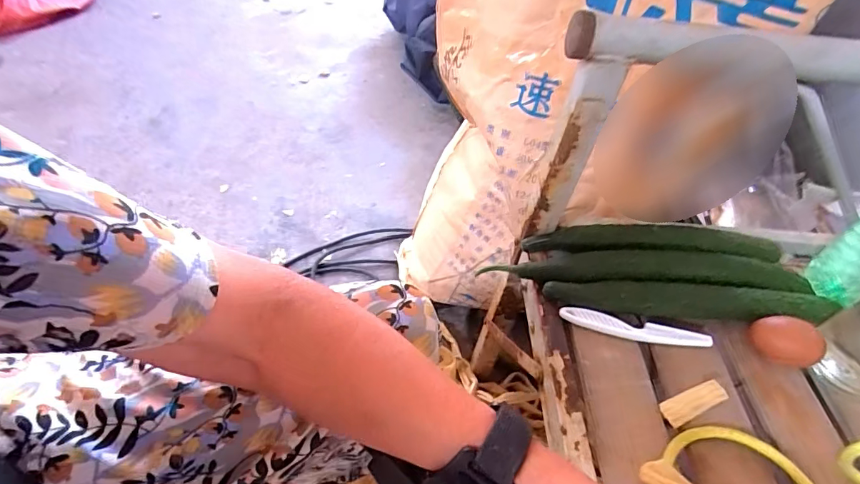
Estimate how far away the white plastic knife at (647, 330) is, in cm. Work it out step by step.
Edges: (558, 314), (712, 346)
Physical size across the line of sight ≈ 14.5 cm
Size in pixels = √((712 − 558)² + (346 − 314)²) = 157 px
Focal length ≈ 460 px
Depth = focal length × physical size / size in pixels = 460 × 14.5 / 157 = 42.5 cm
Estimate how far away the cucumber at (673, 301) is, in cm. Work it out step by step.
Edges: (546, 296), (841, 307)
Physical size across the line of sight ≈ 27.7 cm
Size in pixels = √((841 − 546)² + (307 − 296)²) = 295 px
Depth = focal length × physical size / size in pixels = 460 × 27.7 / 295 = 43.2 cm
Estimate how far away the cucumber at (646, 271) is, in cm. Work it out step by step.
Edges: (481, 269), (809, 283)
Physical size across the line of sight ≈ 33.0 cm
Size in pixels = √((809 − 481)² + (283 − 269)²) = 328 px
Depth = focal length × physical size / size in pixels = 460 × 33.0 / 328 = 46.3 cm
